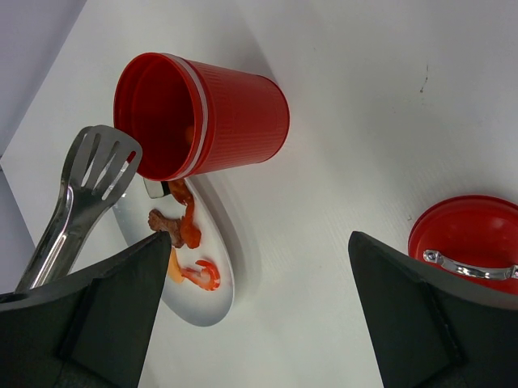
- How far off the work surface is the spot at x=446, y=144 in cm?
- It's 0.0 cm up.
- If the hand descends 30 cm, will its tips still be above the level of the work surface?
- No.
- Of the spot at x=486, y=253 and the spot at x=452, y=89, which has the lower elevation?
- It's the spot at x=452, y=89.
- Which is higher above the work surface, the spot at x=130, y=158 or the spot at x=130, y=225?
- The spot at x=130, y=158 is higher.
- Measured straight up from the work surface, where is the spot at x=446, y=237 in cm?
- Its height is 2.6 cm.
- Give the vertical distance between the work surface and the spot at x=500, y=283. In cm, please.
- Its height is 2.6 cm.
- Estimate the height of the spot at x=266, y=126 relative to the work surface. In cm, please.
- It's 5.2 cm up.
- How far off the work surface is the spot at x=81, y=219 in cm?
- Its height is 19.3 cm.
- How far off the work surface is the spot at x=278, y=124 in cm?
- It's 2.6 cm up.
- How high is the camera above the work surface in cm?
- It's 32.5 cm up.
